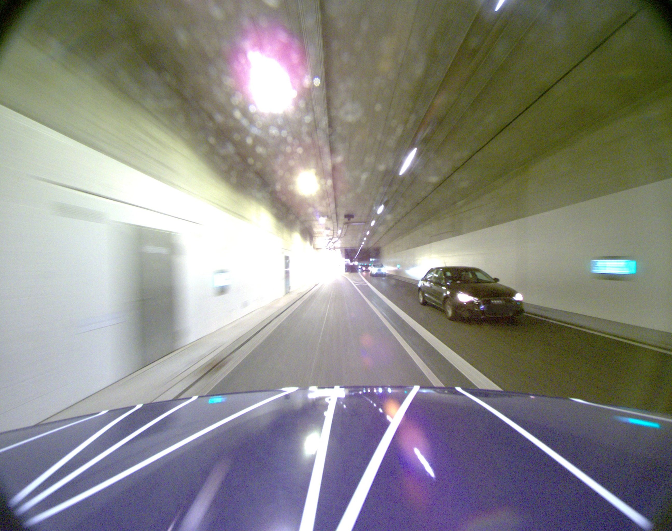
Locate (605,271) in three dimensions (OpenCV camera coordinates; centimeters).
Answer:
(643, 7, 567)

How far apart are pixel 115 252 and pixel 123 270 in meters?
0.26

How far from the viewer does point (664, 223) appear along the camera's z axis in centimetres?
464

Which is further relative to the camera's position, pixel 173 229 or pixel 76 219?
pixel 173 229

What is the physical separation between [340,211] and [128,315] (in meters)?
12.8

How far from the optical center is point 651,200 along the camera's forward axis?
482 cm

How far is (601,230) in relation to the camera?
228 inches

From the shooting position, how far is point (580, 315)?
6.33 m

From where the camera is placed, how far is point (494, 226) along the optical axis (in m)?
9.99

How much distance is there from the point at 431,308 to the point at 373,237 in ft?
71.0

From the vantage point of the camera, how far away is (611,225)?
5.58m

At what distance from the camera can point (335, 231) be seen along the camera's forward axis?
2245 centimetres

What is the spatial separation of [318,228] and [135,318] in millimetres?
18256

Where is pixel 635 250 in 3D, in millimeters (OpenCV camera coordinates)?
(6439, -387, 5093)

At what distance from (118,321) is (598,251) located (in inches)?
389

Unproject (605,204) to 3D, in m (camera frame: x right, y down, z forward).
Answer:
(6.47, -1.54, 5.69)

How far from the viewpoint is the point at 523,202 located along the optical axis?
27.4ft

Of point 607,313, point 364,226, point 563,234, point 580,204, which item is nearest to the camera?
point 607,313

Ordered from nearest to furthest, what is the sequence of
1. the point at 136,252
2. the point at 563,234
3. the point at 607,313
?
the point at 136,252, the point at 607,313, the point at 563,234

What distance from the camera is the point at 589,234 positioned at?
6059mm

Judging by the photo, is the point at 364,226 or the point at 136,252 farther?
the point at 364,226

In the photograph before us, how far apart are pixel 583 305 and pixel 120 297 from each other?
9.96 m
